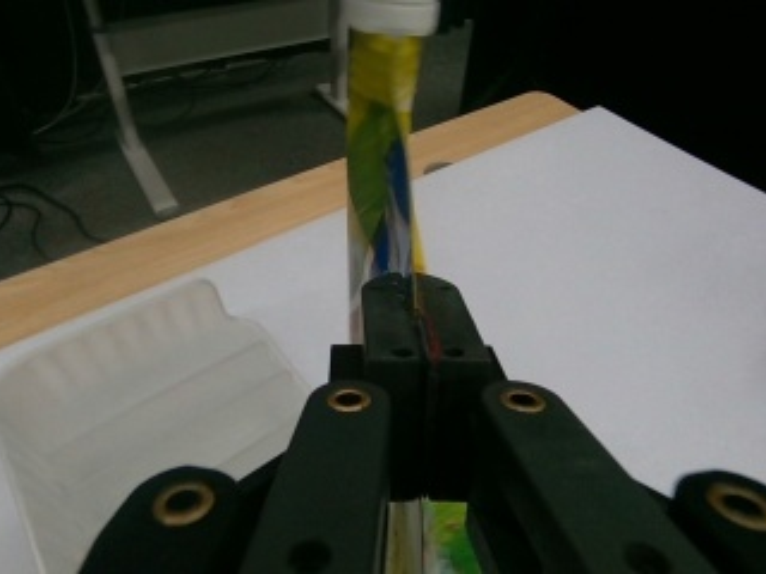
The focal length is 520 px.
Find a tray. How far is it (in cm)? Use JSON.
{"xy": [144, 395], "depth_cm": 30.7}
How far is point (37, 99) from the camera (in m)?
1.61
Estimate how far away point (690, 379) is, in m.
0.38
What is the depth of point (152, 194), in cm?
144.6
